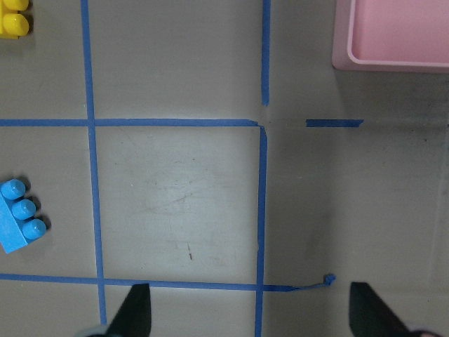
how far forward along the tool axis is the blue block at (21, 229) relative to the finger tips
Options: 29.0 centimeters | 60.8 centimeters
29.0 centimeters
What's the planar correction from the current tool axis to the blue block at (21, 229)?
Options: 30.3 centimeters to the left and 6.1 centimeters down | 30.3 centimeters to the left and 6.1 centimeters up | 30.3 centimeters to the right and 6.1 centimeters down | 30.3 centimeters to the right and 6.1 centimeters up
30.3 centimeters to the left and 6.1 centimeters down
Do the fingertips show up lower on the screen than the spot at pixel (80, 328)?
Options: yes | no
no
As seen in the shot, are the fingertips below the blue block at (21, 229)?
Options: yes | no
yes
